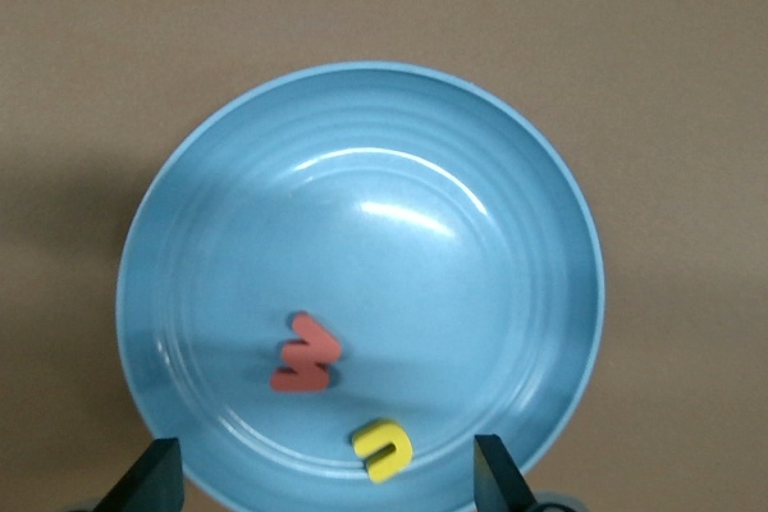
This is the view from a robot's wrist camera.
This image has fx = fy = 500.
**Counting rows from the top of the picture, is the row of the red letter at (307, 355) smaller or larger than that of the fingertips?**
Smaller.

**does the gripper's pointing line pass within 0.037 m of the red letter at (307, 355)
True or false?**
True.

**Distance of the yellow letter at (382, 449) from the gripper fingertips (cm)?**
About 6.9 cm.

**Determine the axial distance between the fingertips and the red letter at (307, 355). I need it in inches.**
About 1.9 in.

